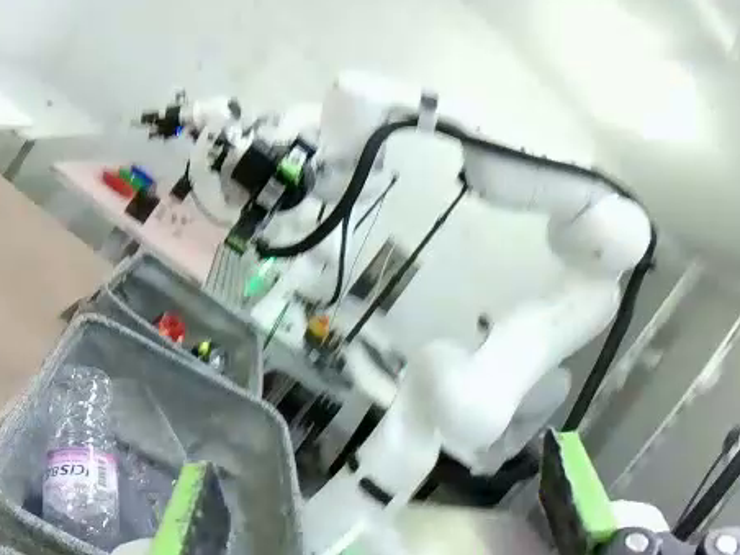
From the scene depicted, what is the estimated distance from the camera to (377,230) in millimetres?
3242

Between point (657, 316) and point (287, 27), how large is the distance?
3197mm

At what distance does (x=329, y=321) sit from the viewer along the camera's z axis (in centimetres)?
252.9

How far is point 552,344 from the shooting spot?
0.835m

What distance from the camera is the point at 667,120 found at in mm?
2992

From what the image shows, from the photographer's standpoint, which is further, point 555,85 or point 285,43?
point 555,85

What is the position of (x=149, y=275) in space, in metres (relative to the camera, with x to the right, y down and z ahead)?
(-0.327, -0.004, 0.842)

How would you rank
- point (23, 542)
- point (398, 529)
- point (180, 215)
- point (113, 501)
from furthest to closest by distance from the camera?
point (180, 215) > point (398, 529) > point (113, 501) > point (23, 542)

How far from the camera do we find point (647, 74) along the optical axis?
2.792 meters

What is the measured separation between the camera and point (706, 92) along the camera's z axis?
2535mm

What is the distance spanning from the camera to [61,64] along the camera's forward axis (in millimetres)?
3003

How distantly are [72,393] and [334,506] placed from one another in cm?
56.7

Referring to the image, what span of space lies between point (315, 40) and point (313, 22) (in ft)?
0.357

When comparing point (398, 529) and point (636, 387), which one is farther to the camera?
point (636, 387)

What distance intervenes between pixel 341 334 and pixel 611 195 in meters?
1.896

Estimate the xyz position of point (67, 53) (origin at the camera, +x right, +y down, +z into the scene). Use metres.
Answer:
(-1.750, -1.332, 2.990)

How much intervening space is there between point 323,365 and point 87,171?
1.091m

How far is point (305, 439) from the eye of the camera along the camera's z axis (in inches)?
84.76

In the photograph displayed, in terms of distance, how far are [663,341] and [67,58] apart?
14.084ft

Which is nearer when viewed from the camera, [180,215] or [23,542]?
[23,542]

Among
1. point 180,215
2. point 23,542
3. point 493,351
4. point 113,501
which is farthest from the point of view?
point 180,215

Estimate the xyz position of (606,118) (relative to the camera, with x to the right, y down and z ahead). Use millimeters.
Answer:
(1487, -1007, 3449)

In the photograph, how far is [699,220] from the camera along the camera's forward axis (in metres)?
3.531
